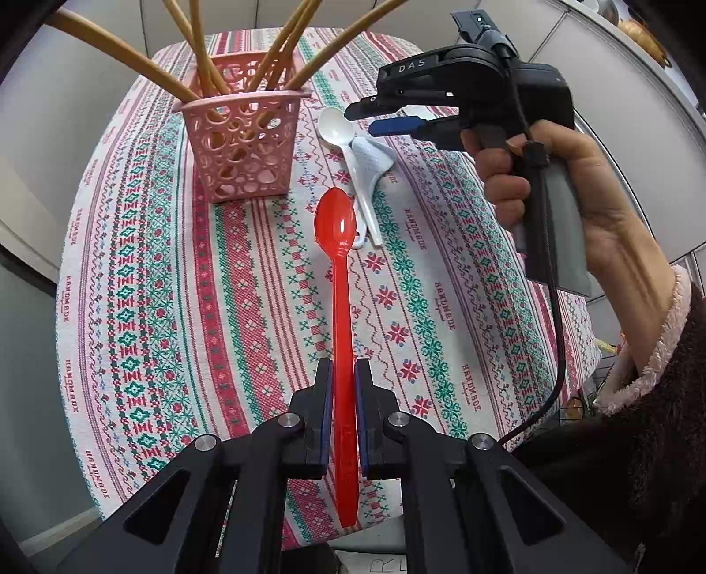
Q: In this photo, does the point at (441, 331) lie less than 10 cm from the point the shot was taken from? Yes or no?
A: No
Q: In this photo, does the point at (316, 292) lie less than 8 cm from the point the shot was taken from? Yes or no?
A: No
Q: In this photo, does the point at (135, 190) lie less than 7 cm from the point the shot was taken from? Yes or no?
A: No
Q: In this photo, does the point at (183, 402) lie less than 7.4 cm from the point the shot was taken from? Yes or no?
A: No
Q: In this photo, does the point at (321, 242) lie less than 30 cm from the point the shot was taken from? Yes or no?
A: Yes
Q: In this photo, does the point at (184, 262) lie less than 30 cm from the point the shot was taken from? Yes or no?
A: Yes
